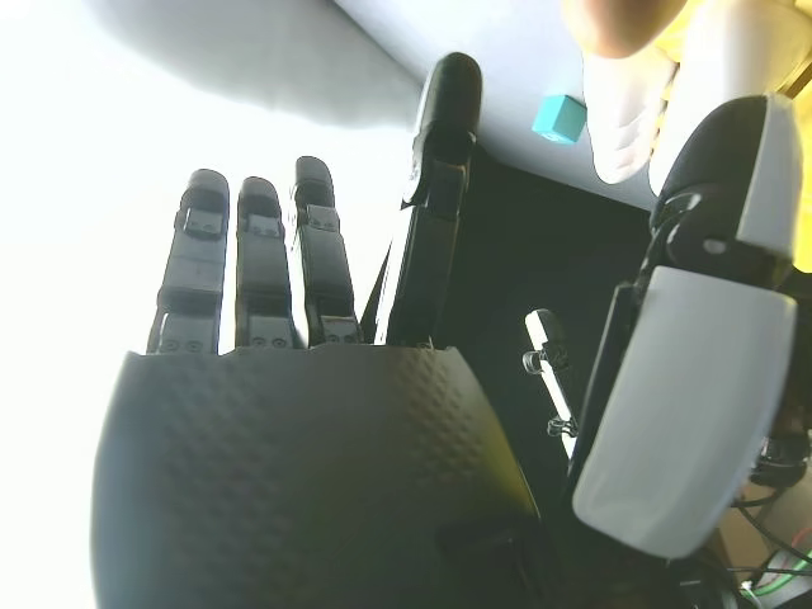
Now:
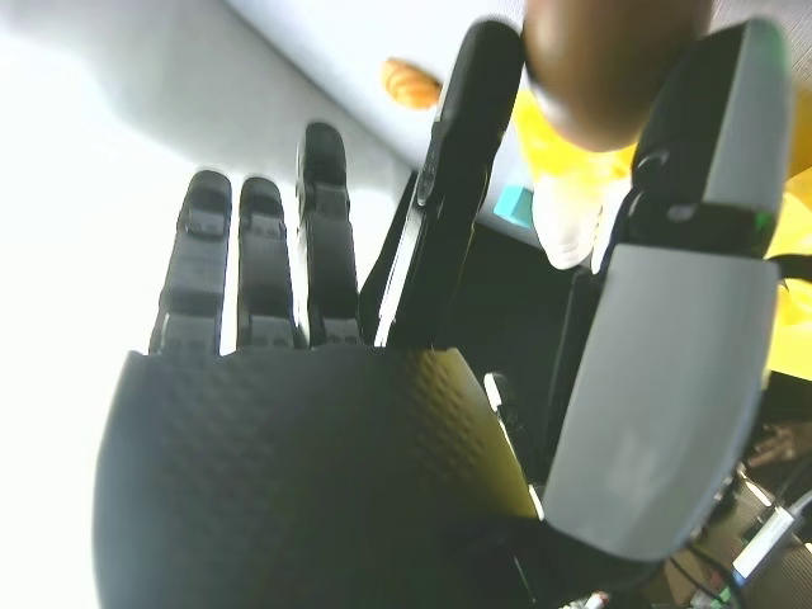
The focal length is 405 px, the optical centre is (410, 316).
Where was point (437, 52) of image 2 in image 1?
out of view
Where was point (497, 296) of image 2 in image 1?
[538, 239]
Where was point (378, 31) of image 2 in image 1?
out of view
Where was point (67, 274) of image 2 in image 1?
[70, 221]
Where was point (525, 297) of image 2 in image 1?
[569, 238]
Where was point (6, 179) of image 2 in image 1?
out of view
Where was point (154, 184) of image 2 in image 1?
[150, 117]
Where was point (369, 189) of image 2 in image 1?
[389, 124]
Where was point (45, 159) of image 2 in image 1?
[26, 88]
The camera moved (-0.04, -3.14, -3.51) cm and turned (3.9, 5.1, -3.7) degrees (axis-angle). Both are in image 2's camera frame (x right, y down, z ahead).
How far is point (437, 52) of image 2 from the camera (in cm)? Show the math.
Match in image 1: out of view, so can't triangulate
Depth by eye ≈ 22.4 cm
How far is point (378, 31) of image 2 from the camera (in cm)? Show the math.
Match in image 1: out of view, so can't triangulate
Depth by eye ≈ 22.7 cm
